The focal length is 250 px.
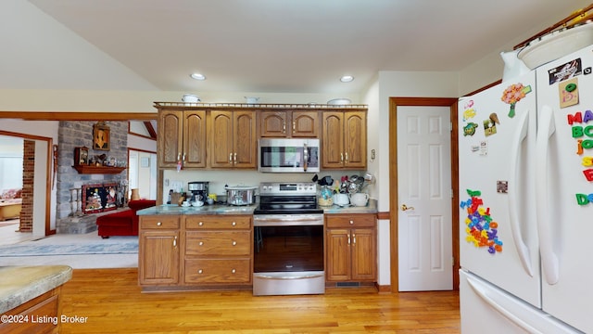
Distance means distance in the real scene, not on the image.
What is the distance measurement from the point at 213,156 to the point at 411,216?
2422 mm

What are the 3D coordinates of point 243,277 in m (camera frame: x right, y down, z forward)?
(-0.57, 1.19, 2.65)

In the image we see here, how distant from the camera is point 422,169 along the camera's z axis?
107 inches

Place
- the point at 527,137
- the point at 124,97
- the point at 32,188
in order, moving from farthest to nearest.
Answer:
1. the point at 32,188
2. the point at 124,97
3. the point at 527,137

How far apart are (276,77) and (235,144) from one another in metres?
0.94

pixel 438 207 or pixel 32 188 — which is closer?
pixel 438 207

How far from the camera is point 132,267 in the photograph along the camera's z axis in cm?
338

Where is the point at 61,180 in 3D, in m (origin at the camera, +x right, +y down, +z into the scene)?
(-5.09, 0.29, 5.34)

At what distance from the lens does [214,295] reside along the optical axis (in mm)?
2602

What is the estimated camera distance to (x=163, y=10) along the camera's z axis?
170cm

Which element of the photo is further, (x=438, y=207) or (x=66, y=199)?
(x=66, y=199)

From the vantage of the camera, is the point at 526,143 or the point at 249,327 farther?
the point at 249,327

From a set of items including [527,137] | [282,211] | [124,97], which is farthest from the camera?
[124,97]

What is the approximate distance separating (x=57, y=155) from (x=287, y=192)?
550 cm

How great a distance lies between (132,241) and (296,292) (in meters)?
3.70

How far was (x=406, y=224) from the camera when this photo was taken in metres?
2.71

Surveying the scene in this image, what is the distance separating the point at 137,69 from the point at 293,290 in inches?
114

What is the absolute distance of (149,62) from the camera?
2494mm

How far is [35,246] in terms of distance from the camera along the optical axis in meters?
4.38

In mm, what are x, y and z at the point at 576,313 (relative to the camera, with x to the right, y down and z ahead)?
(1025, 534, 902)

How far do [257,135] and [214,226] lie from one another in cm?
118

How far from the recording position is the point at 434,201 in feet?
8.93

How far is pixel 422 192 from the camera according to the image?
2727mm
